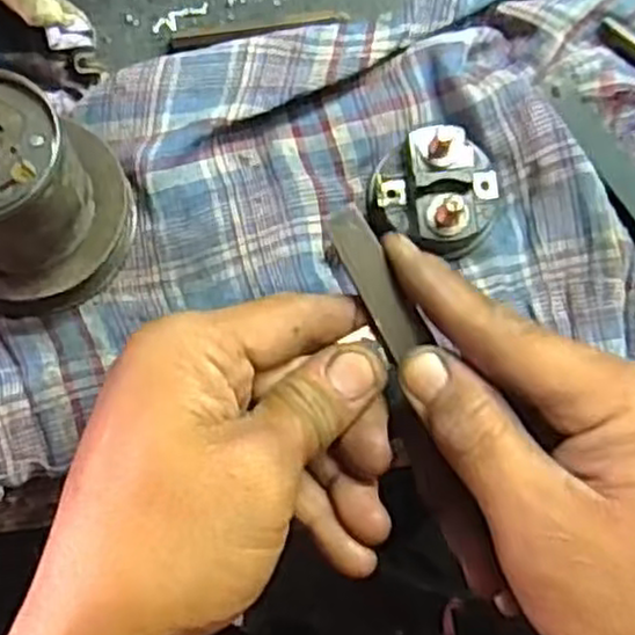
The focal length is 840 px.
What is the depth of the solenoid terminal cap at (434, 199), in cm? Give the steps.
Endpoints: (445, 123), (445, 258)
Real size ≈ 4.9 cm
Apparent size = 258 − 123 = 135 px
Distance from the camera = focal length × real size ÷ apparent size = 840 × 4.9 ÷ 135 = 30.5 cm
